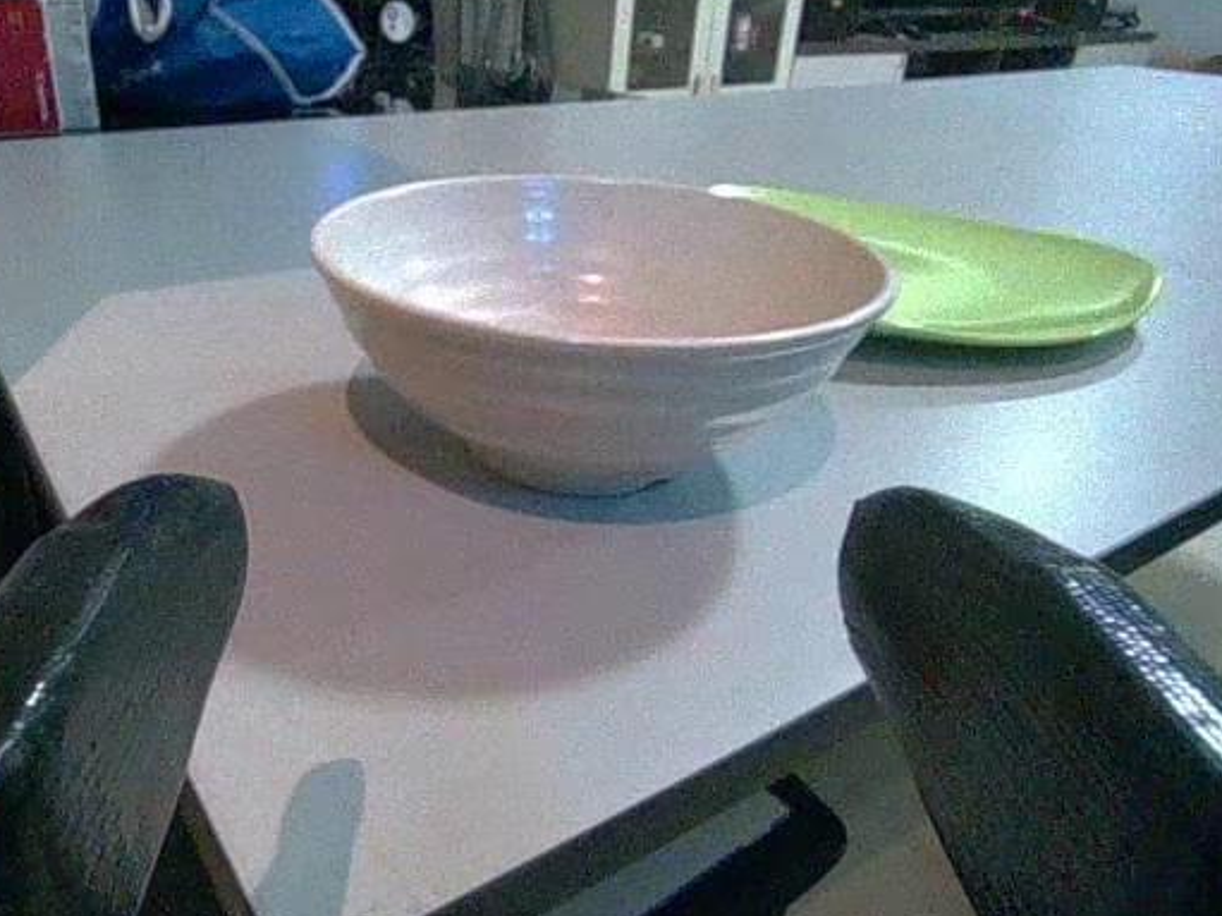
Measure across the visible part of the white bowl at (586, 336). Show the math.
Actual size ≈ 12.2 cm
Edge pixels: (355, 336), (859, 336)
Size in the image = 859 - 355 = 504 px
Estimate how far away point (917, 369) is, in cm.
37.9
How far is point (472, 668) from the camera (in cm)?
21.9
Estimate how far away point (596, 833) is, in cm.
18.1
